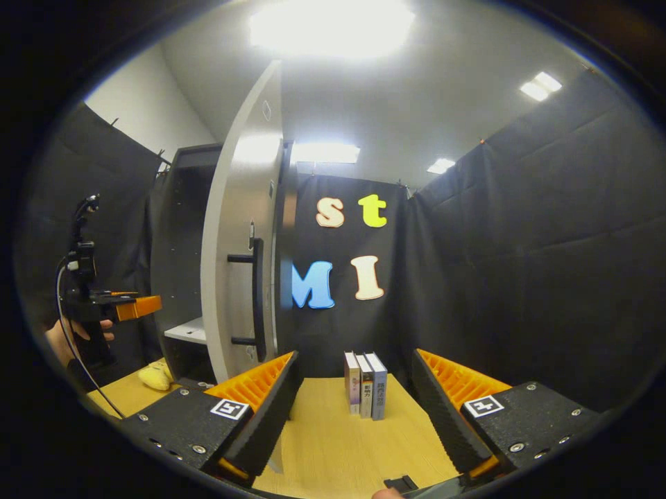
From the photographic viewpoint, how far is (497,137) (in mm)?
625

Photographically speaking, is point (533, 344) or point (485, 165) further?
point (485, 165)

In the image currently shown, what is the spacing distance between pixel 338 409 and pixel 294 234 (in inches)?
41.85

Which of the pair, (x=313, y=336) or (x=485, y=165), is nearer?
(x=485, y=165)

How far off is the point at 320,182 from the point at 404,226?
0.659m

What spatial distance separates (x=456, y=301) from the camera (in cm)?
87.6

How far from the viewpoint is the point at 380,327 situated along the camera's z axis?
45.83 inches

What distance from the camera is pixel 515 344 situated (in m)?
0.488

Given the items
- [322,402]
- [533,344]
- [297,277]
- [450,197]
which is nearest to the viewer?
[533,344]

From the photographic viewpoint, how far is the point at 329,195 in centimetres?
143.4

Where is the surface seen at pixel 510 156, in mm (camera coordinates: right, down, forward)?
(667, -422, 572)

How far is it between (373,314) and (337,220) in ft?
2.273

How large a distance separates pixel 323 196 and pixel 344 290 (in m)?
0.699

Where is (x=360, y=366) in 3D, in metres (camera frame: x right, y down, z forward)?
(0.073, 0.396, 0.570)

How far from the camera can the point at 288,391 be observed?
11.2cm

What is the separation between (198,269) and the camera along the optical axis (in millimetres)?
713

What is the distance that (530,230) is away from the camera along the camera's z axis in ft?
1.659
